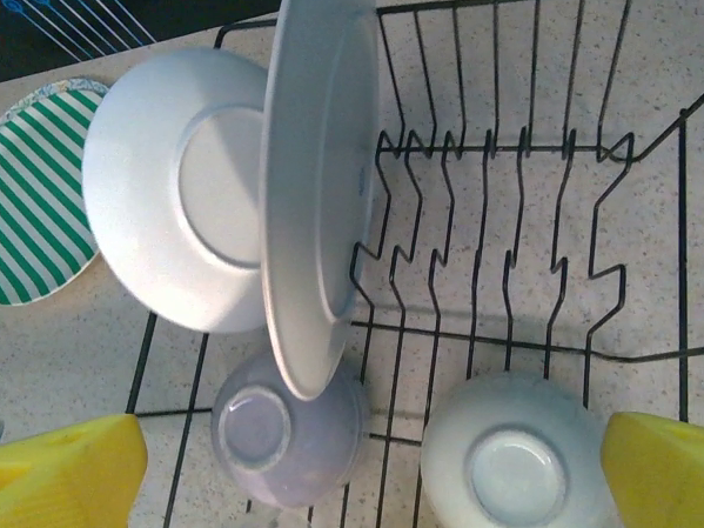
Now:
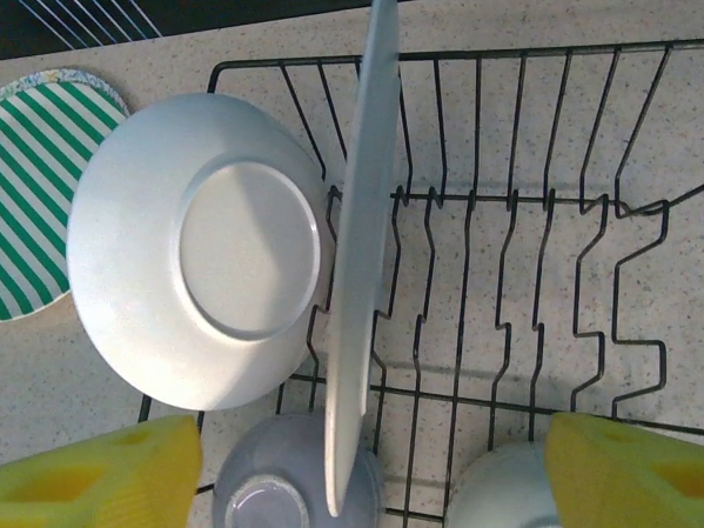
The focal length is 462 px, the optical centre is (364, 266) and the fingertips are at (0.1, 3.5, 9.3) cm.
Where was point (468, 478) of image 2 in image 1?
[444, 401]
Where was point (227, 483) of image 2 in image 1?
[223, 398]
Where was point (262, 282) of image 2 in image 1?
[253, 216]
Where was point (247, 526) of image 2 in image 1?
[237, 428]
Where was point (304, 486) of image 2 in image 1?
[288, 397]
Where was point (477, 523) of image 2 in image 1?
[447, 434]
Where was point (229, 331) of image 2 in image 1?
[226, 258]
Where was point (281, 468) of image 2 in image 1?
[269, 382]
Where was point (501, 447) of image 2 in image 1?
[478, 376]
